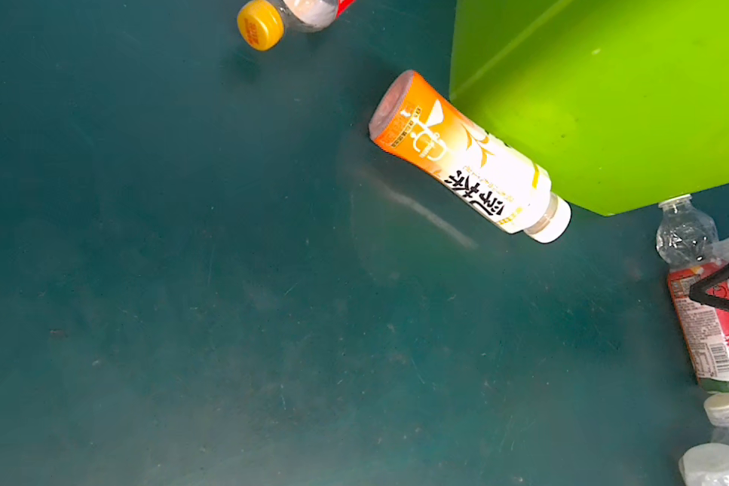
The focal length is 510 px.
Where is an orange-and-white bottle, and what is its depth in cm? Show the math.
Pixel: (472, 160)
Opposite edges: (452, 191), (494, 136)
Size in the image = sqrt((494 - 452)^2 + (191 - 136)^2) = 69 px
Real size ≈ 5.0 cm
Distance from the camera = focal length * real size / size in the image = 510 * 5.0 / 69 = 37.0 cm
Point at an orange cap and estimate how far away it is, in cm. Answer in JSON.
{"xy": [261, 25], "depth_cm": 34.3}
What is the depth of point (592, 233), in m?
0.51
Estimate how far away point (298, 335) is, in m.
0.35
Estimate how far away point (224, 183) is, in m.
0.34
